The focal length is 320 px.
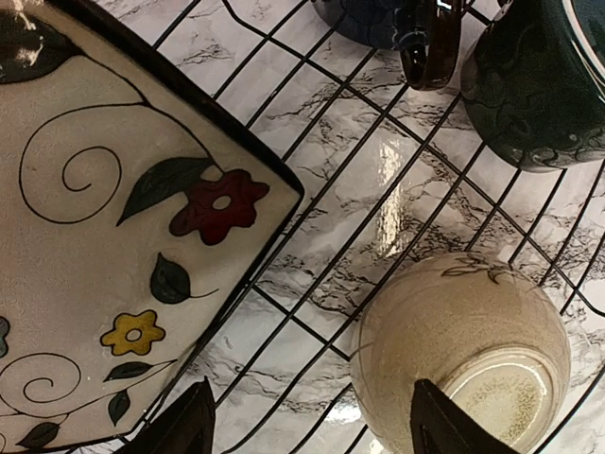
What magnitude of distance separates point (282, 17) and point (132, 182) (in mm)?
156

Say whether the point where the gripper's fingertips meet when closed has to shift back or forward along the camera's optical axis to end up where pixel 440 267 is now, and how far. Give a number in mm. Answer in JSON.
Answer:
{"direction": "forward", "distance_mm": 43}

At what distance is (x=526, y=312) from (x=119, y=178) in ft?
0.503

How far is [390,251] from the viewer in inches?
7.06

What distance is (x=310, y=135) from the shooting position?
0.181 meters

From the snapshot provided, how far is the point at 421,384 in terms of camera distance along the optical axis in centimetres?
8.7

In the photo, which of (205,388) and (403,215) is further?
(403,215)

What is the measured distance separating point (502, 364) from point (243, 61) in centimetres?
20.9

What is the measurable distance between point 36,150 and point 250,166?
78 millimetres

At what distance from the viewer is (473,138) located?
0.172m

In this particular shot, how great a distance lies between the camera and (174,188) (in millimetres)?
110

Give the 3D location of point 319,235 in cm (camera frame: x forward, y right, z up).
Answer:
(18.3, 0.7, -0.1)

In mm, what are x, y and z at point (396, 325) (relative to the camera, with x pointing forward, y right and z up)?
(126, 37, -39)

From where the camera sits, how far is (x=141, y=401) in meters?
0.163

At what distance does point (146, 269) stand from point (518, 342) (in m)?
0.150

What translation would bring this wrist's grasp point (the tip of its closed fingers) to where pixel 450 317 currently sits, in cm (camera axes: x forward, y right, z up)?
(1.6, 5.2, 2.2)

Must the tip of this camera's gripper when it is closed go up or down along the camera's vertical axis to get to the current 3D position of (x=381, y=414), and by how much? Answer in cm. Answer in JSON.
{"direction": "down", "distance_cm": 2.2}

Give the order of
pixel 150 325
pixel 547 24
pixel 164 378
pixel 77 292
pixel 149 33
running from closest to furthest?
pixel 547 24 → pixel 77 292 → pixel 150 325 → pixel 164 378 → pixel 149 33

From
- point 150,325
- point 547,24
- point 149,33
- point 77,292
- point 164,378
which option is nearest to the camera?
point 547,24

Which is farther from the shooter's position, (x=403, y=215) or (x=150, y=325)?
(x=403, y=215)

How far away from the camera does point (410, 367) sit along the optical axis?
10.8 centimetres

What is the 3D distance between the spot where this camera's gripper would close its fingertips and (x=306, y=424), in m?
0.121

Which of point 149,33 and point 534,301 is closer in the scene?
point 534,301

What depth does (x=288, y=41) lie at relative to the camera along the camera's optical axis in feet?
0.588

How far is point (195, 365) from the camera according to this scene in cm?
19.3

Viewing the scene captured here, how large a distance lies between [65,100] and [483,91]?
0.537 ft

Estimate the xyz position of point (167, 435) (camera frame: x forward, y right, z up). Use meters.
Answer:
(0.061, -0.034, -0.048)
